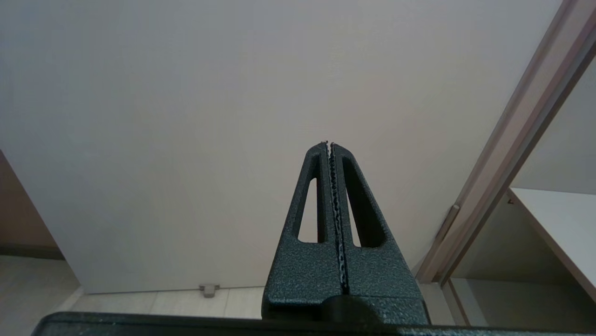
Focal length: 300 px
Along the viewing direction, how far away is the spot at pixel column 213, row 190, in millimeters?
609 millimeters.

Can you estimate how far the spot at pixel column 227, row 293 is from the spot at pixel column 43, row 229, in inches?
22.6 inches.

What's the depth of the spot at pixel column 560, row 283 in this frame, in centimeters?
82.5 centimeters.

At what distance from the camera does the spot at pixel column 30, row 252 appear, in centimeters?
90.4 centimeters.

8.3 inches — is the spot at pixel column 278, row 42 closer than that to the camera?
No.

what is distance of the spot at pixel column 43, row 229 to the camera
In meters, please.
0.860 meters.

